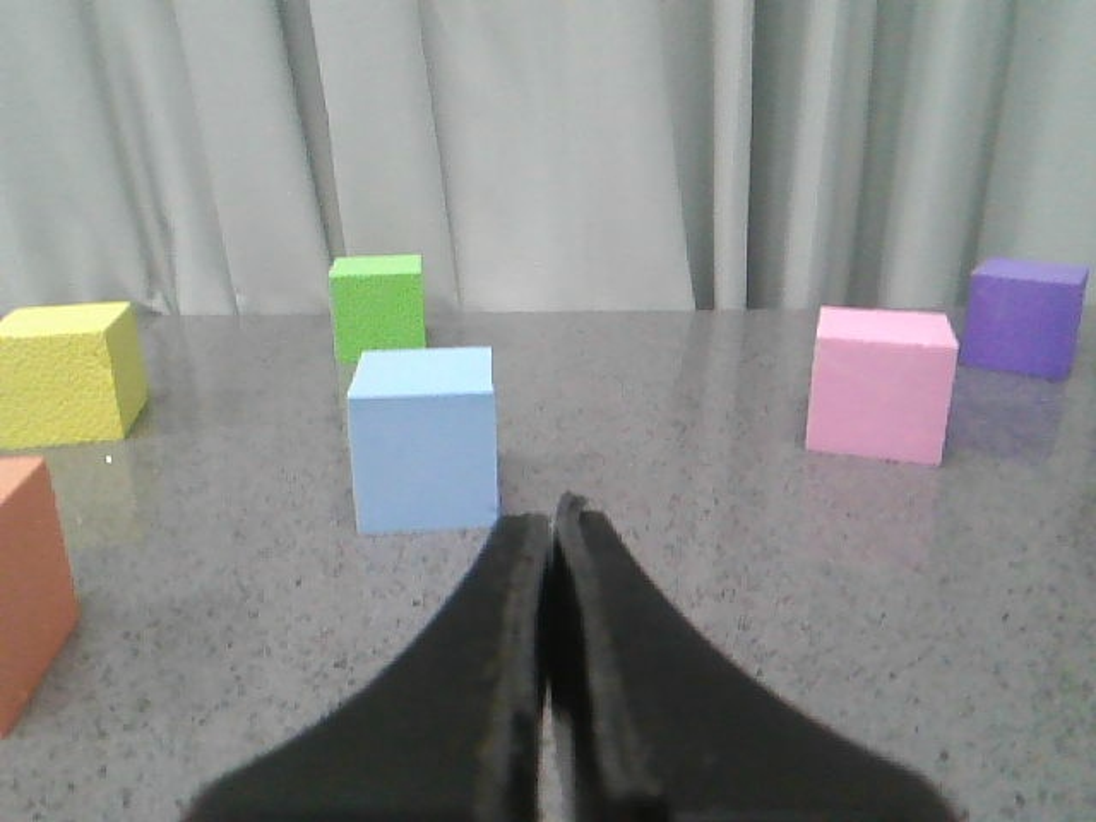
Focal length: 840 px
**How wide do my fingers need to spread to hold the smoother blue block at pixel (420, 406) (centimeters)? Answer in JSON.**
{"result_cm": 5.9}

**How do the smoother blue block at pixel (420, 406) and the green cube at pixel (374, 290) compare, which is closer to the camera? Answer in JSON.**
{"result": "smoother blue block"}

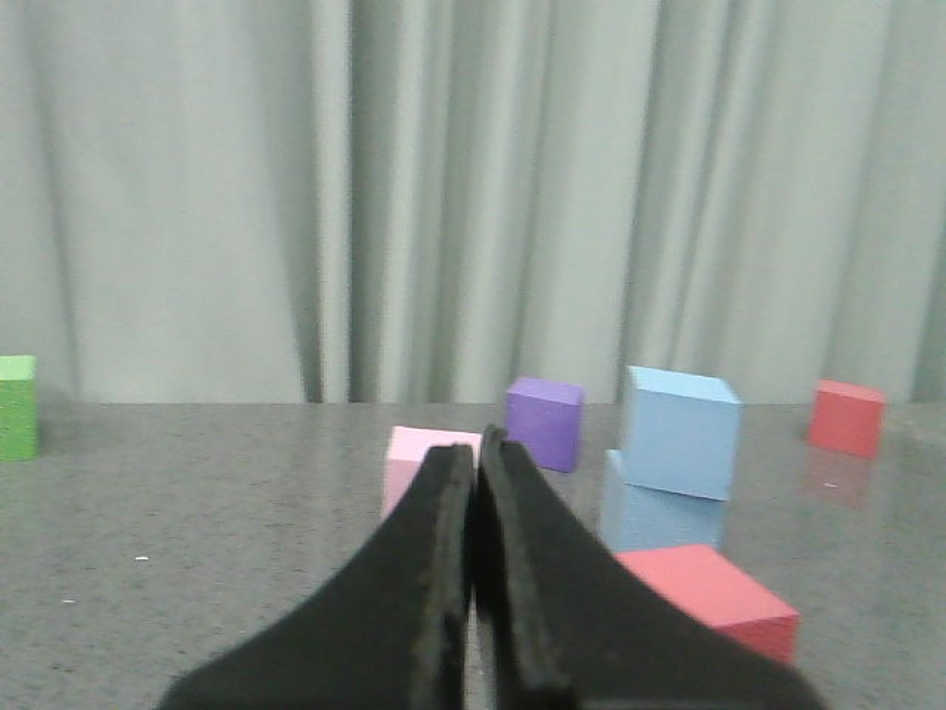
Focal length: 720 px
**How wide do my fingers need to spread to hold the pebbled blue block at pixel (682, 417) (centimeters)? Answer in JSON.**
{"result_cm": 6.5}

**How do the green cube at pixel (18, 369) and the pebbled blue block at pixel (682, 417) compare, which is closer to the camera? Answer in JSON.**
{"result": "pebbled blue block"}

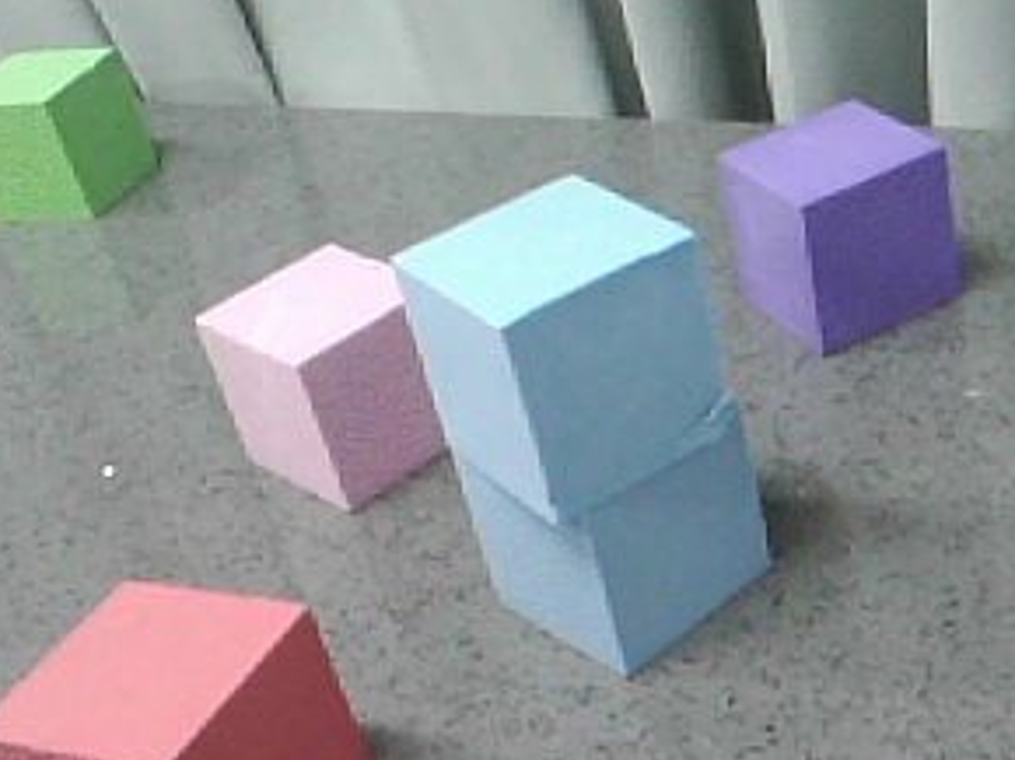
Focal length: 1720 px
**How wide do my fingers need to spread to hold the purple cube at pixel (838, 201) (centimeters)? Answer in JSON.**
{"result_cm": 8.3}

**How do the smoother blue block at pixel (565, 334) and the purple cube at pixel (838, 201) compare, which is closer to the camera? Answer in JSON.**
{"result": "smoother blue block"}

